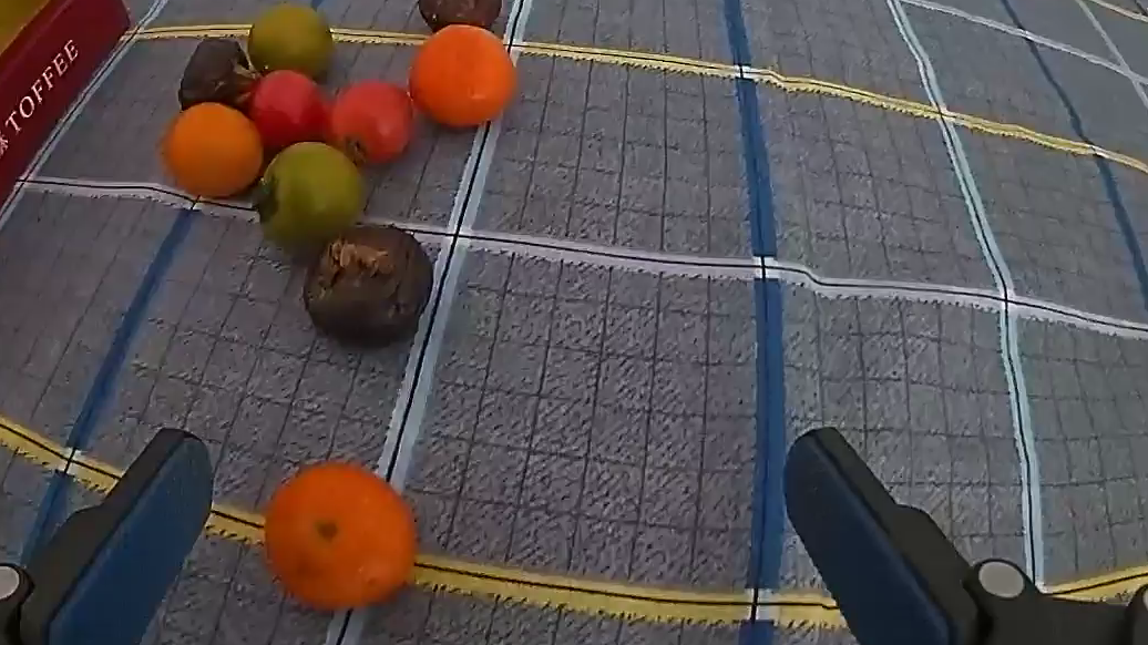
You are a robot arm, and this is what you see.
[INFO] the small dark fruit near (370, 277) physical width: 1.4in
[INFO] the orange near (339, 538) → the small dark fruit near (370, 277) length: 3.0in
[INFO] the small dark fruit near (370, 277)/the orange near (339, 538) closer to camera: The orange
